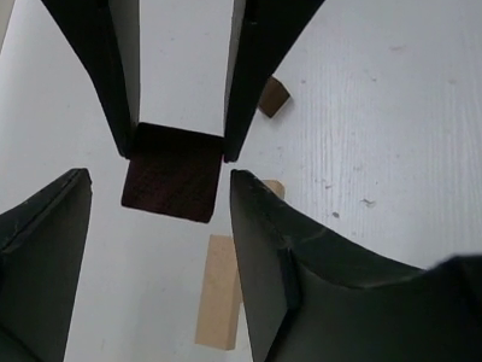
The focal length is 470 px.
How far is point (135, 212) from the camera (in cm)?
48.8
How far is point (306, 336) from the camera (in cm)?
6.5
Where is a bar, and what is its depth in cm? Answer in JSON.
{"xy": [221, 290], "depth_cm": 32.4}
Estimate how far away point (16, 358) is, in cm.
8.5
